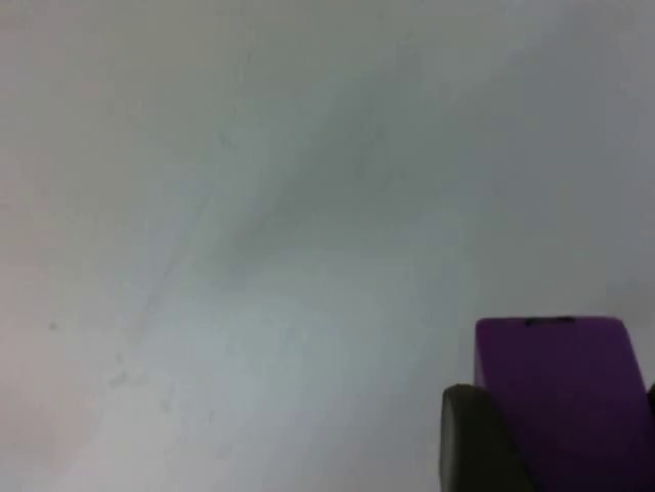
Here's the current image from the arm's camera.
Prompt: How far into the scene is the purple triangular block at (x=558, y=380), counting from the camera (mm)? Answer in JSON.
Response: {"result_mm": 113}

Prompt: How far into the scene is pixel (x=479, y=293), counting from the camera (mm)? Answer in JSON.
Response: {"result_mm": 190}

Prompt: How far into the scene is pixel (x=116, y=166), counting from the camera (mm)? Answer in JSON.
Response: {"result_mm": 172}

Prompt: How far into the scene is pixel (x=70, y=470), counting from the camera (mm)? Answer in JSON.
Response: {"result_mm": 195}

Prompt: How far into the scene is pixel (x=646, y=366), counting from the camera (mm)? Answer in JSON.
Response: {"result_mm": 200}

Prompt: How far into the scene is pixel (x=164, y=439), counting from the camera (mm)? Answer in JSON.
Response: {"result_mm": 195}

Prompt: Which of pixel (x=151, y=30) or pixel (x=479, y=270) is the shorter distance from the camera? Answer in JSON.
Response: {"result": "pixel (x=151, y=30)"}

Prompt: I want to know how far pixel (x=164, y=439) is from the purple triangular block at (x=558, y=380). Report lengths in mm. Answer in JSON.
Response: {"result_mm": 128}

